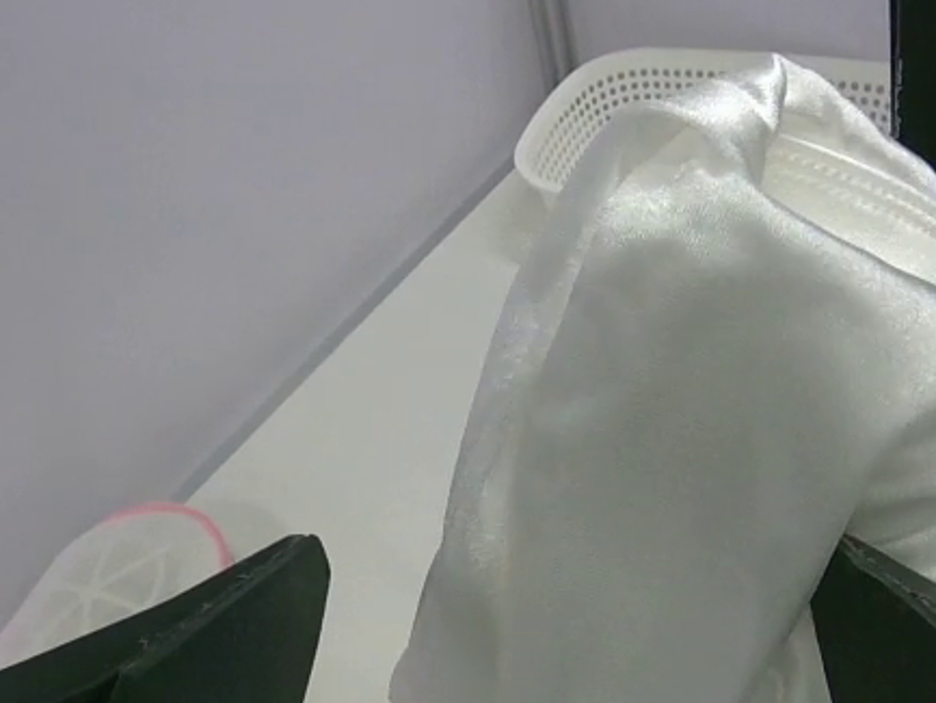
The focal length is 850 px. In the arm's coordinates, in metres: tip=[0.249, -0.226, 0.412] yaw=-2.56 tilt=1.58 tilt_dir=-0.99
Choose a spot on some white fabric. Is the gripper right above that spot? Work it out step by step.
White fabric: pixel (736, 368)
Where the gripper would land: (563, 555)
Offset right in the image ≈ 0.033 m
Offset up in the image ≈ 0.006 m
Image right, in the arm's axes = (cos(yaw), sin(yaw)) = (cos(-2.56), sin(-2.56)) = (-0.836, -0.549)
Image up, in the arm's axes = (-sin(yaw), cos(yaw)) = (0.549, -0.836)
Move = offset right * image right + offset up * image up = 0.033 * (-0.836, -0.549) + 0.006 * (0.549, -0.836) = (-0.024, -0.023) m
New position = tip + move = (0.249, -0.226) + (-0.024, -0.023) = (0.225, -0.249) m
Distance to move = sqrt((-0.024)^2 + (-0.023)^2) = 0.033 m
Lined up (within 0.02 m)? 0.033 >= 0.02, so no
